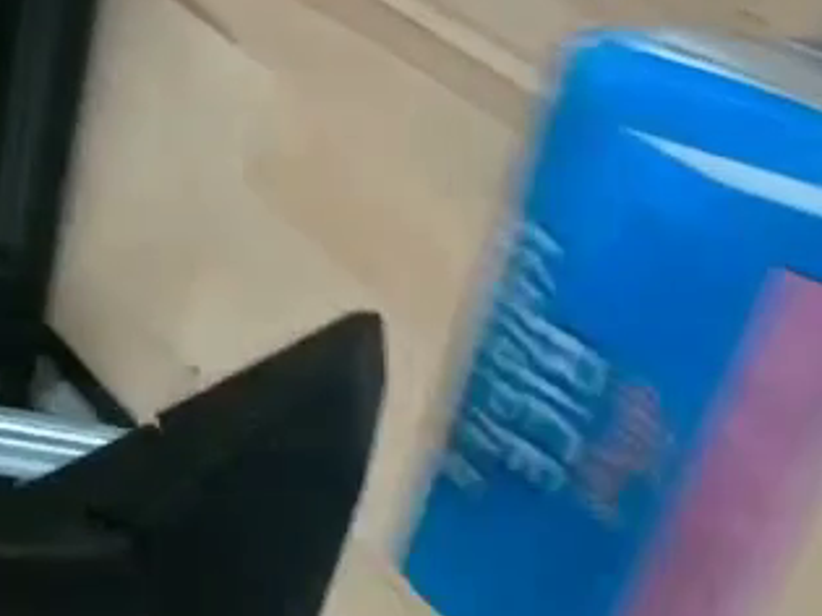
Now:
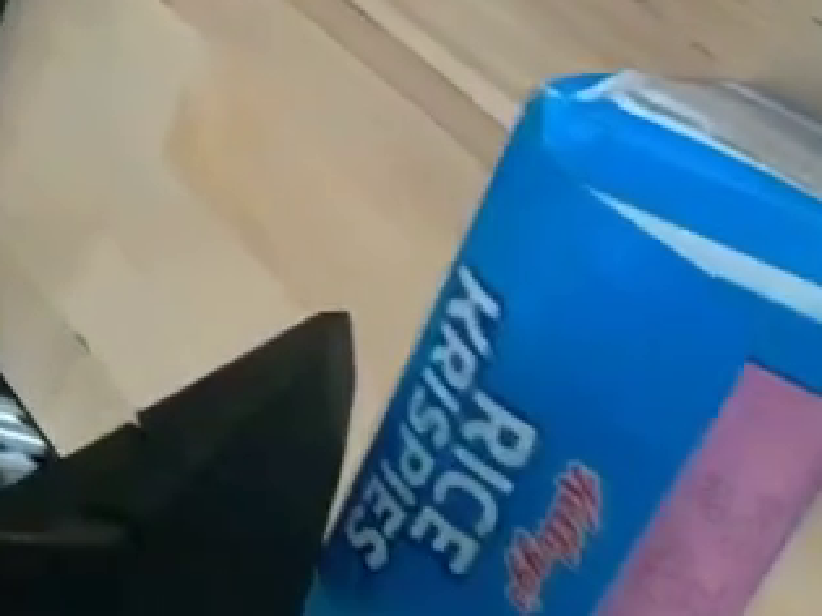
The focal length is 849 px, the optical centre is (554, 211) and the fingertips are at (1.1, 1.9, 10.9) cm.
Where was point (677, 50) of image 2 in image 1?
[725, 20]
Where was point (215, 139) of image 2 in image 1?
[291, 165]
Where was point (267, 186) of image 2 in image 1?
[345, 200]
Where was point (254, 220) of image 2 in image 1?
[337, 234]
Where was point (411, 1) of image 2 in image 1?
[460, 6]
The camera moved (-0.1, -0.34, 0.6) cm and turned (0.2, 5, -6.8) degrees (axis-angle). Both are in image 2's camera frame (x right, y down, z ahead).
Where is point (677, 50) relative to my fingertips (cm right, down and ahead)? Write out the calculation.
Same point in image 1: (725, 20)
Lens distortion: small
Without the rotation = (725, 20) rotated by (-0.2, -5, 6.8) degrees = (670, 43)
Parallax in x = 670 - 677 = -7 px, too small to triangulate
Depth by eye ≈ 19.8 cm
Right of the camera = (x - centre x) * depth / focal length = (677 - 554) * 19.8 / 849 = 2.9 cm
Down from the camera = (y - centre y) * depth / focal length = (50 - 211) * 19.8 / 849 = -3.8 cm
Offset = (right, down, depth) - fingertips = (2.9, -3.8, 19.8) - (1.1, 1.9, 10.9) = (1.8, -5.7, 8.9) cm
Would the fingertips close on that exact spot? no
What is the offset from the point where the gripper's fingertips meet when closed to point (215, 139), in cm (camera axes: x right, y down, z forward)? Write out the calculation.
Same point in image 1: (291, 165)
Lens distortion: small
Without the rotation = (291, 165) rotated by (-0.2, -5, 6.8) degrees = (215, 130)
Parallax in y = 130 - 139 = -9 px, too small to triangulate
Depth by eye ≈ 27.8 cm
Right of the camera = (x - centre x) * depth / focal length = (215 - 554) * 27.8 / 849 = -11.1 cm
Down from the camera = (y - centre y) * depth / focal length = (139 - 211) * 27.8 / 849 = -2.4 cm
Offset = (right, down, depth) - fingertips = (-11.1, -2.4, 27.8) - (1.1, 1.9, 10.9) = (-12.2, -4.3, 16.9) cm
Would the fingertips close on that exact spot? no
